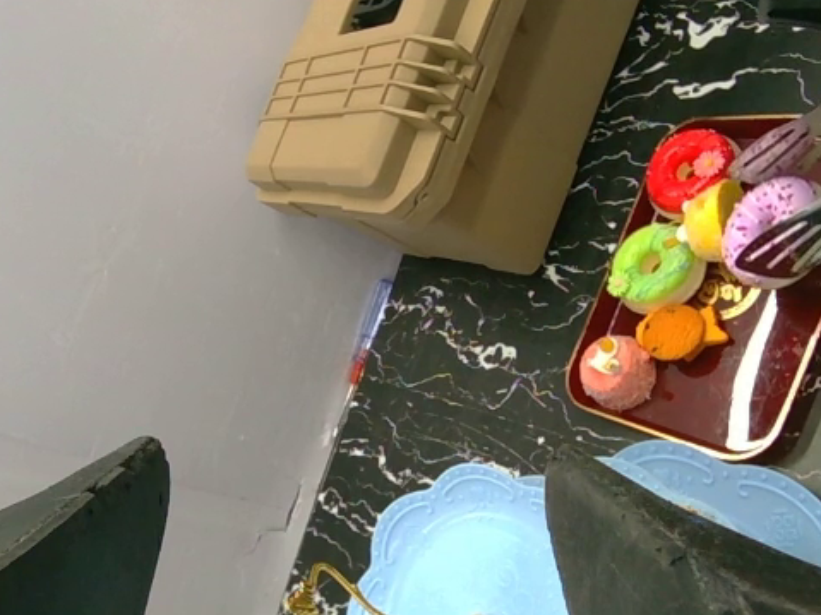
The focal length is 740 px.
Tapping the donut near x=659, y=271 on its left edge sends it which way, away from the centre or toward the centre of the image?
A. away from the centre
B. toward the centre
A
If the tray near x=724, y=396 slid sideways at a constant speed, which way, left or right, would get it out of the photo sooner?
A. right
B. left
A
